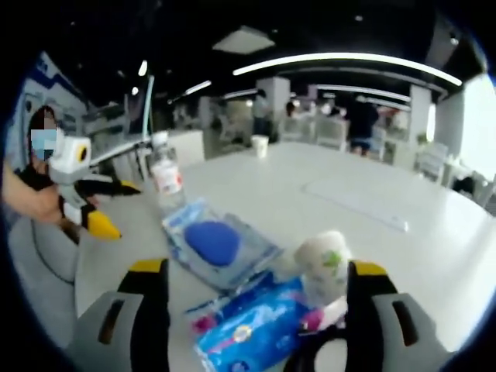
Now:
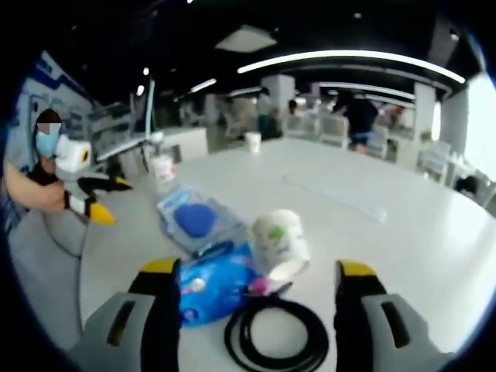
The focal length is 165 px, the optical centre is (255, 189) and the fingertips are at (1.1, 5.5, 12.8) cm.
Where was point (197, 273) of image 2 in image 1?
[240, 322]
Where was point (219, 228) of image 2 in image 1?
[246, 253]
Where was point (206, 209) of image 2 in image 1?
[225, 228]
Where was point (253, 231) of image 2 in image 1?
[296, 257]
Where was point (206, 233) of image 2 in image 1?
[231, 261]
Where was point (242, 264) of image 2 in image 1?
[291, 300]
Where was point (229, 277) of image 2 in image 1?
[277, 317]
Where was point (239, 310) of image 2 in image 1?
[297, 351]
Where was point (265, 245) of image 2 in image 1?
[319, 275]
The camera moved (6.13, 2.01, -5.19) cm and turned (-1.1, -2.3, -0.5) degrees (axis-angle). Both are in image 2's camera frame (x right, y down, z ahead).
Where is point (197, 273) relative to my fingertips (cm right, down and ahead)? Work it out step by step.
Match in image 1: (240, 322)
Lens distortion: too large to triangulate
Depth ≈ 17.2 cm
Right of the camera ≈ -7.1 cm
Down from the camera ≈ 10.3 cm
From the fingertips = (right, down, depth) - fingertips = (-7.1, 10.3, 17.2) - (1.1, 5.5, 12.8) = (-8.2, 4.8, 4.4) cm
Is that point where the fingertips would close? no
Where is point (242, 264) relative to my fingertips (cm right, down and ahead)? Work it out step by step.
Match in image 1: (291, 300)
Lens distortion: too large to triangulate
Depth ≈ 19.7 cm
Right of the camera ≈ -1.7 cm
Down from the camera ≈ 9.8 cm
From the fingertips = (right, down, depth) - fingertips = (-1.7, 9.8, 19.7) - (1.1, 5.5, 12.8) = (-2.8, 4.3, 6.9) cm
Is that point where the fingertips would close? no
